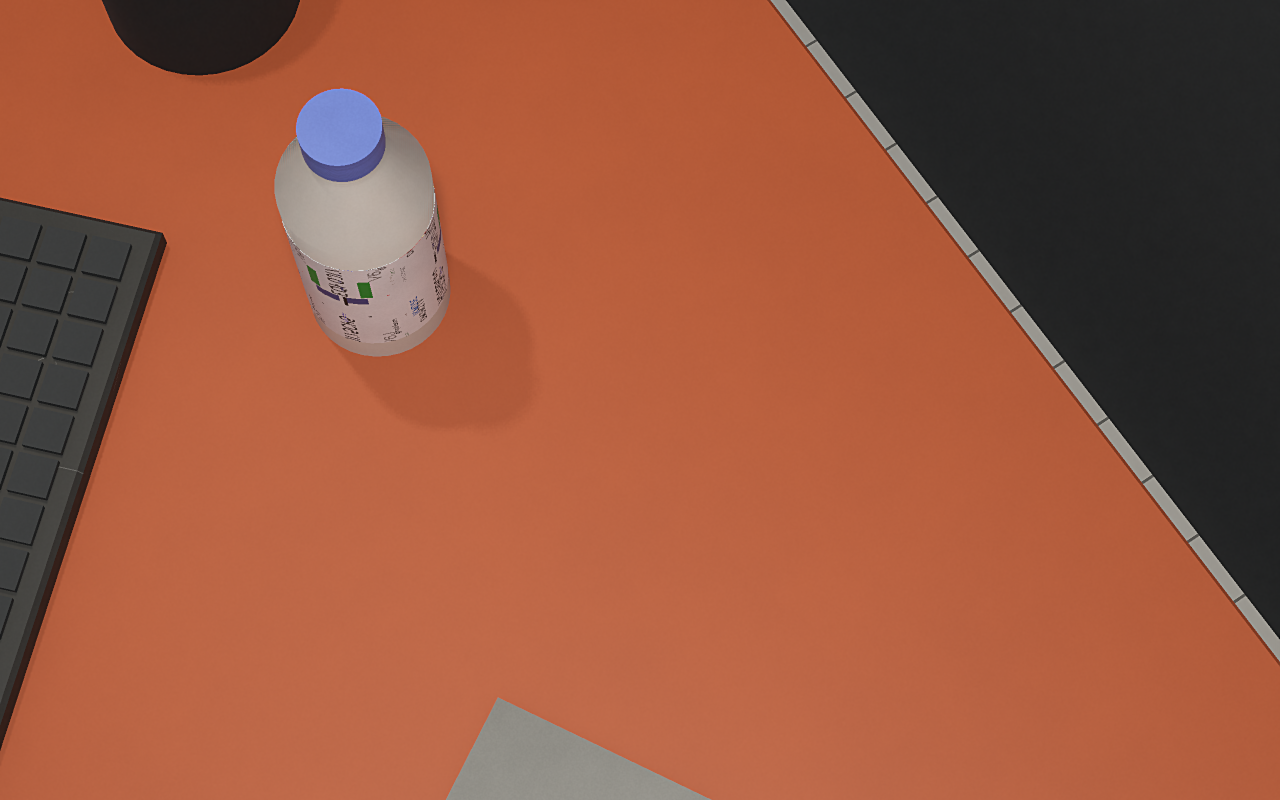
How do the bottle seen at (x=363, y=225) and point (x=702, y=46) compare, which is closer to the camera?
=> The bottle seen at (x=363, y=225)
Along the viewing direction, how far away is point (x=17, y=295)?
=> Around 35.2 inches
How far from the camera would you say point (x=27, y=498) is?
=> Around 34.1 inches
